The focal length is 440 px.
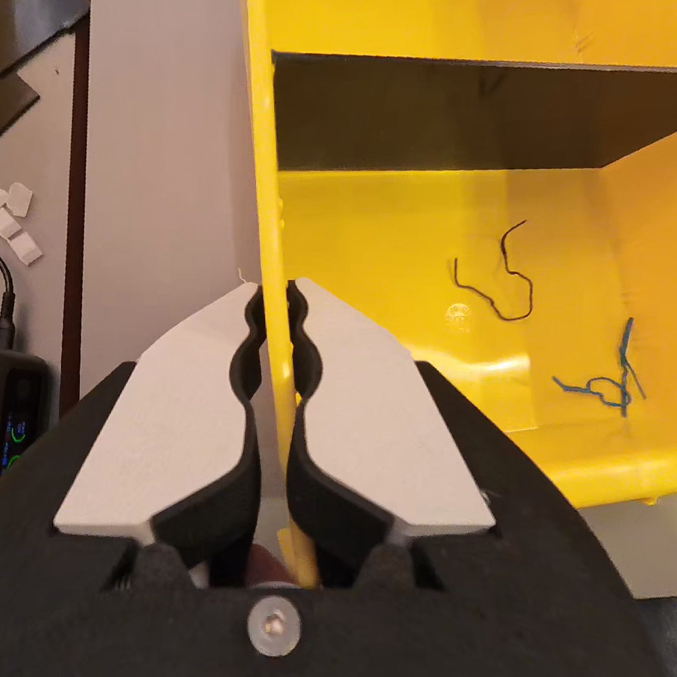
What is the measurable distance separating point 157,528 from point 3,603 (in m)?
0.020

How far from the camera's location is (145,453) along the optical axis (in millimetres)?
70

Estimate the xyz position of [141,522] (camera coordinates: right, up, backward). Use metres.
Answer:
(-0.029, -0.026, -0.061)

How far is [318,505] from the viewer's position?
0.233 ft

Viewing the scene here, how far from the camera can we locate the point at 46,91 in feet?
0.769

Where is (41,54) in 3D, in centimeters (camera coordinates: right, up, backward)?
(-18.2, 17.4, -23.7)

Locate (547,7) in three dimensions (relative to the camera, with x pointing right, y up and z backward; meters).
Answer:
(0.106, 0.174, -0.241)

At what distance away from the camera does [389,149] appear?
187 mm

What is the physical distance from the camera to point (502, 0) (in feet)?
0.766

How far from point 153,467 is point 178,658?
0.029 metres

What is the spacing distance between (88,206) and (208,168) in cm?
6.9

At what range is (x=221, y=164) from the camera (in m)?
0.234

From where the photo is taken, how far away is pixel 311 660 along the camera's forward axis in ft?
0.157

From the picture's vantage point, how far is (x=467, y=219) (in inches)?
8.59

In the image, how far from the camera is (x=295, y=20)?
0.198 metres
